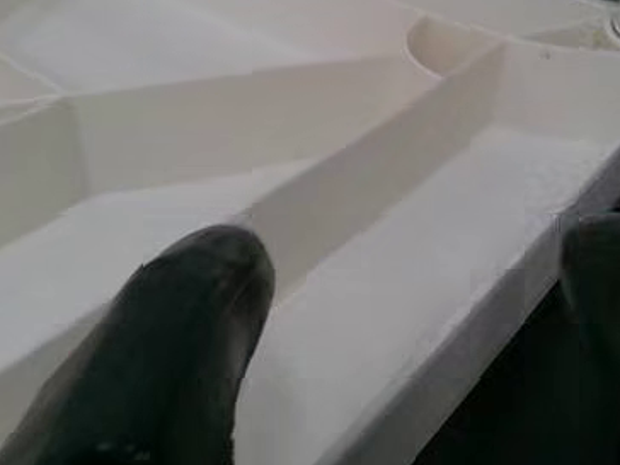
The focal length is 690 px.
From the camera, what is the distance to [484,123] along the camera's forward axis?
0.22m

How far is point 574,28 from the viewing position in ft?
0.74

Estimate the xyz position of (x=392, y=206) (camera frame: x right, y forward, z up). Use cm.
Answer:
(2.3, 19.0, 0.7)

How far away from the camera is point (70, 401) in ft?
0.21

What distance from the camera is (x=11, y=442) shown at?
0.216 feet

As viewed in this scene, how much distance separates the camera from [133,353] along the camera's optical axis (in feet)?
0.22

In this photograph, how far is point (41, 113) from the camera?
0.17m

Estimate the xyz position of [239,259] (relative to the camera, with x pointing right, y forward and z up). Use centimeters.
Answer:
(-0.9, 8.6, -0.3)

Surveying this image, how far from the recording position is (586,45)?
22.2cm

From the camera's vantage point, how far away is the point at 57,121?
0.585 ft

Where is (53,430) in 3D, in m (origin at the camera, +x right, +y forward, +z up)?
(-0.022, 0.063, -0.017)

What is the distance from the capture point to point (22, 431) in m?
0.07
